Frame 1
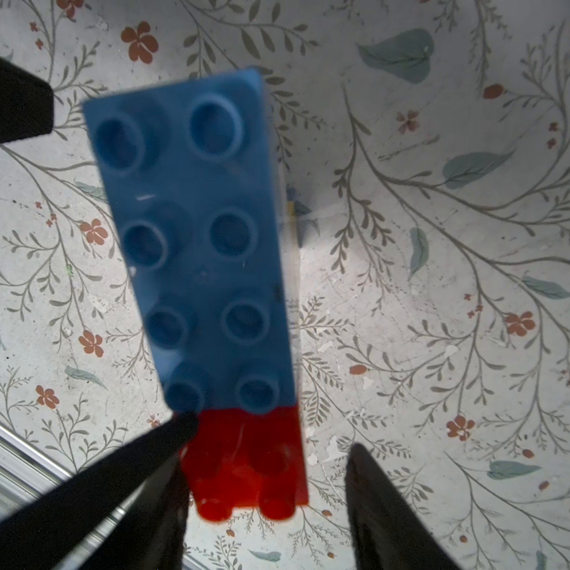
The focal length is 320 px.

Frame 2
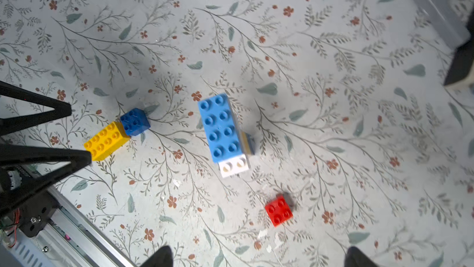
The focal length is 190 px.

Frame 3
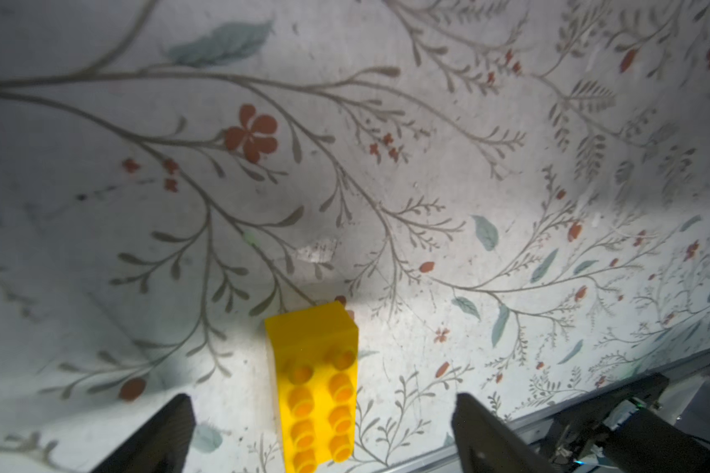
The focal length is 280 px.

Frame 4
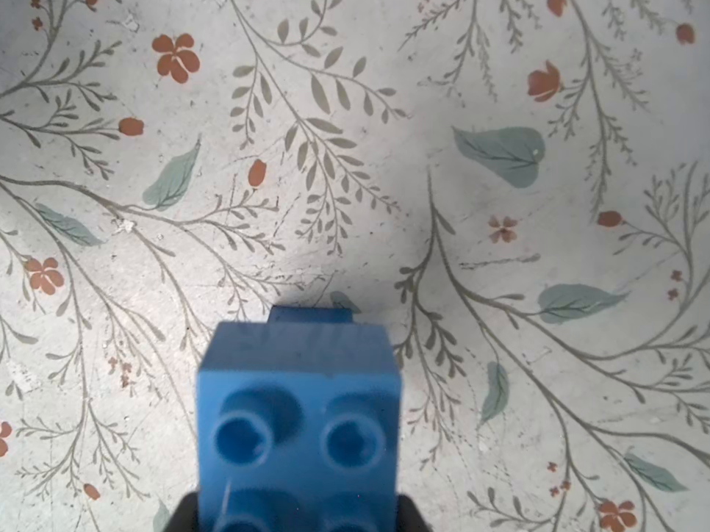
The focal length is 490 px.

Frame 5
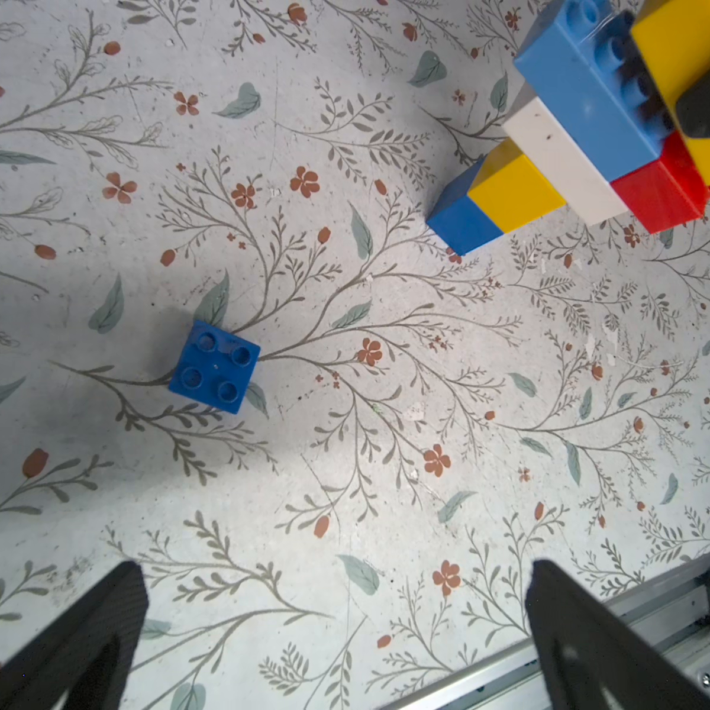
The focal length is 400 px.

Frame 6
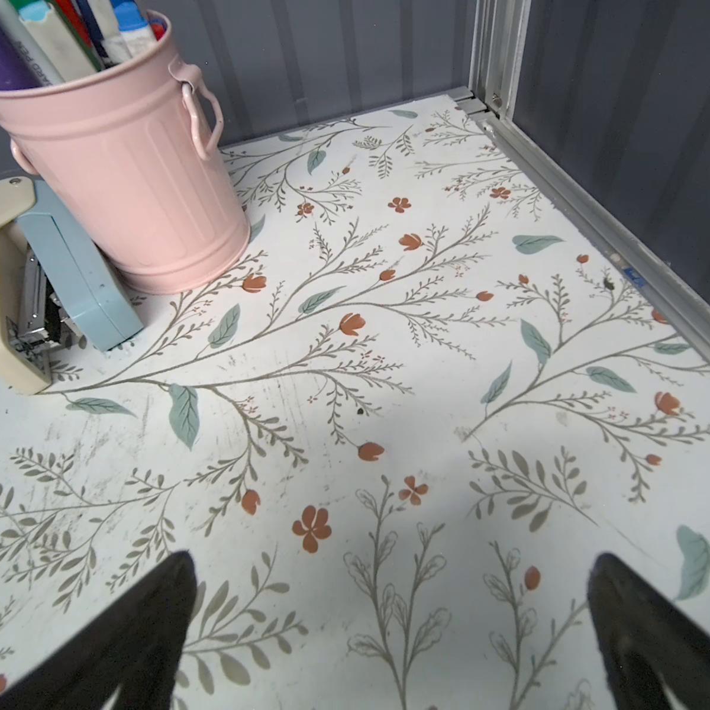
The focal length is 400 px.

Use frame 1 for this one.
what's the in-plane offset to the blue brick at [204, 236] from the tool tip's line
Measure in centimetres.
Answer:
left by 1, up by 7
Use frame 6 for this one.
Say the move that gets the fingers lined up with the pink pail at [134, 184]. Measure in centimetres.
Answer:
left by 14, up by 7
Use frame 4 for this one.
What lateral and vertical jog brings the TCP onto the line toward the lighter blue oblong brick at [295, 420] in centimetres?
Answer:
left by 0, up by 4
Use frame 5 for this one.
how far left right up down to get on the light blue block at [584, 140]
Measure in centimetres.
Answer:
right by 10, up by 9
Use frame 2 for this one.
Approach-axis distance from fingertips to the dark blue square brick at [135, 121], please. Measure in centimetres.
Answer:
23
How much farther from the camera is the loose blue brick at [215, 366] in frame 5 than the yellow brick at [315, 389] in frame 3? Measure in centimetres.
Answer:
7
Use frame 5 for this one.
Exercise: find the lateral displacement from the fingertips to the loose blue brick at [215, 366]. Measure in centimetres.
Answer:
left by 5
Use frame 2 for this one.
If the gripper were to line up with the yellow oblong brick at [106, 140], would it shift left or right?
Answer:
left
